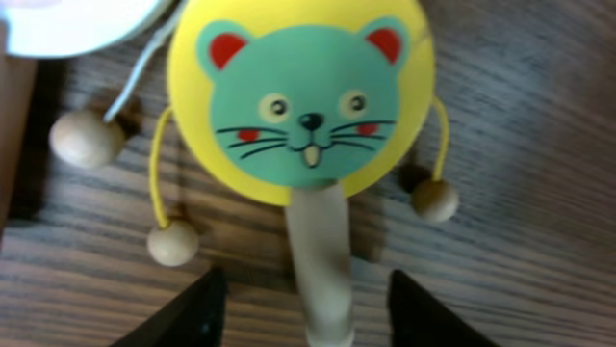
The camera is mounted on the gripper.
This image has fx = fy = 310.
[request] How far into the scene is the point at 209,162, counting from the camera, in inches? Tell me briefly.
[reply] The point at 209,162 sits 2.5 inches from the camera.
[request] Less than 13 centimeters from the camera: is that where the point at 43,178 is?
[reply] yes
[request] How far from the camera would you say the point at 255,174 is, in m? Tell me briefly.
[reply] Along the camera's viewing axis, the point at 255,174 is 0.066 meters out.
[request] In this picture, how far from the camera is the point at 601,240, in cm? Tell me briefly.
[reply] Relative to the camera, the point at 601,240 sits at a depth of 11.3 centimeters.
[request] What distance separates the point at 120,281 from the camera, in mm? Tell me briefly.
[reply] The distance from the camera to the point at 120,281 is 92 millimeters.
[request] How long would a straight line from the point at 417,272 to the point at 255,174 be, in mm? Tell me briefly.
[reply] Between the point at 417,272 and the point at 255,174, the distance is 74 millimeters.
